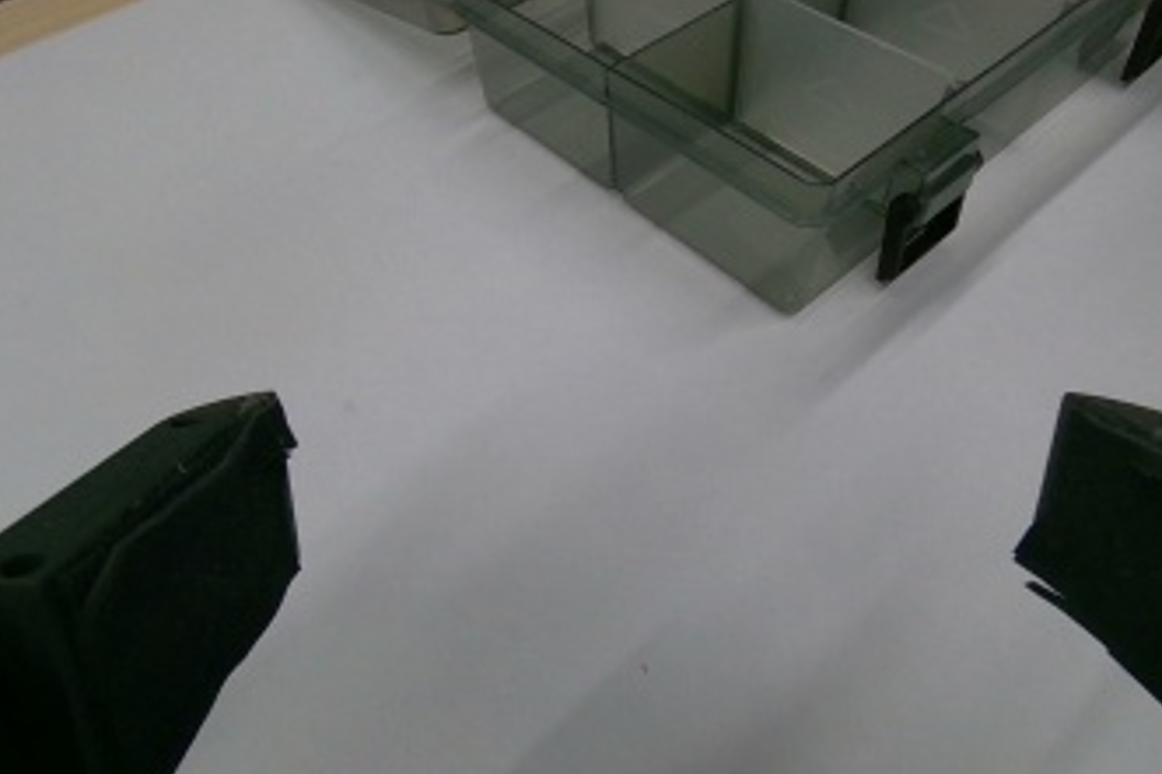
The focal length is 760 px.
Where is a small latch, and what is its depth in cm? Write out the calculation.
Pixel: (936, 173)
Edge pixels: (892, 283), (956, 127)
Apparent span = √((956 - 892)² + (283 - 127)²) = 169 px
Physical span ≈ 3.7 cm
Distance from the camera = focal length · physical span / apparent span = 760 · 3.7 / 169 = 16.6 cm
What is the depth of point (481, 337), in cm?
18.9
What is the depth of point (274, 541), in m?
0.08
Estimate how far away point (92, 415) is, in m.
0.18
